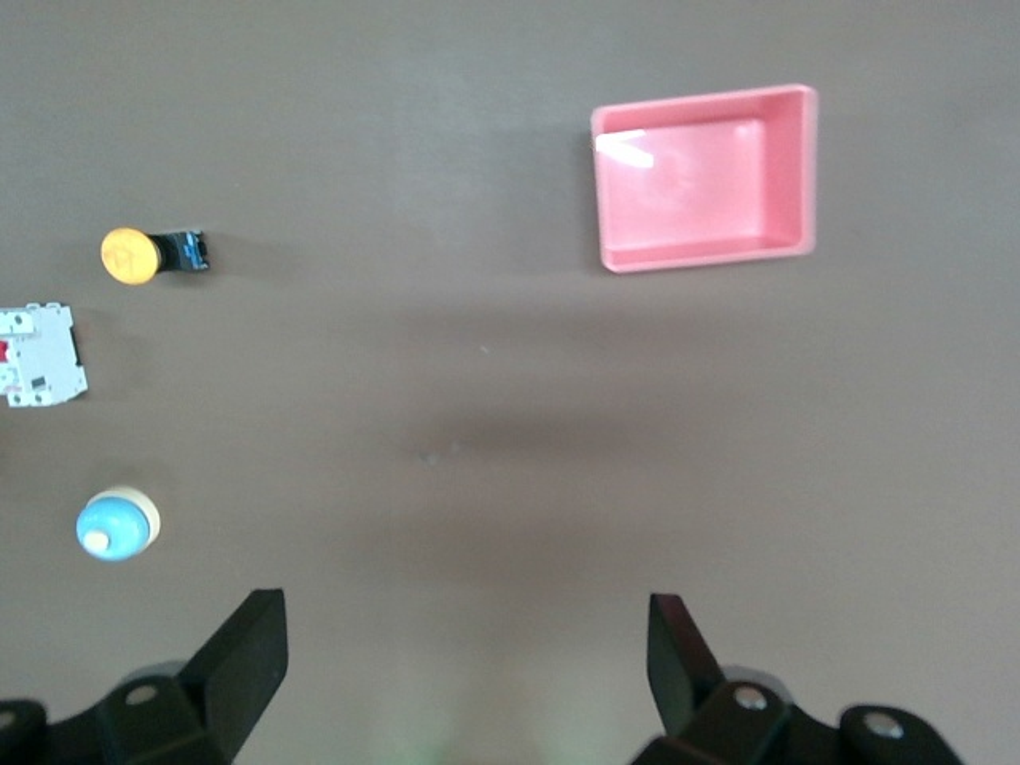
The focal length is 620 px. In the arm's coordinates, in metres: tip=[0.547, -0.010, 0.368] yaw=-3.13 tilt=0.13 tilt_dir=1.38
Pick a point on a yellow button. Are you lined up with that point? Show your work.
Yellow button: at (129, 254)
Where the gripper would land: (507, 351)
Error right in the image ≈ -0.262 m
Error up in the image ≈ 0.088 m
Image right, in the arm's axes = (cos(yaw), sin(yaw)) = (cos(-3.13), sin(-3.13)) = (-1.000, -0.012)
Image up, in the arm's axes = (-sin(yaw), cos(yaw)) = (0.012, -1.000)
Move = error right * image right + error up * image up = -0.262 * (-1.000, -0.012) + 0.088 * (0.012, -1.000) = (0.263, -0.085) m
Target = tip + move = (0.547, -0.010) + (0.263, -0.085) = (0.810, -0.095) m
Length of the move = sqrt(0.263^2 + (-0.085)^2) = 0.276 m
Lined up (within 0.02 m)? 0.276 >= 0.02, so no
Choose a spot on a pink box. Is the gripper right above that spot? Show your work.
Pink box: at (703, 176)
Where the gripper would land: (507, 351)
Error right in the image ≈ 0.157 m
Error up in the image ≈ 0.139 m
Image right, in the arm's axes = (cos(yaw), sin(yaw)) = (cos(-3.13), sin(-3.13)) = (-1.000, -0.012)
Image up, in the arm's axes = (-sin(yaw), cos(yaw)) = (0.012, -1.000)
Move = error right * image right + error up * image up = 0.157 * (-1.000, -0.012) + 0.139 * (0.012, -1.000) = (-0.155, -0.141) m
Target = tip + move = (0.547, -0.010) + (-0.155, -0.141) = (0.392, -0.151) m
Length of the move = sqrt((-0.155)^2 + (-0.141)^2) = 0.210 m
Lined up (within 0.02 m)? 0.210 >= 0.02, so no
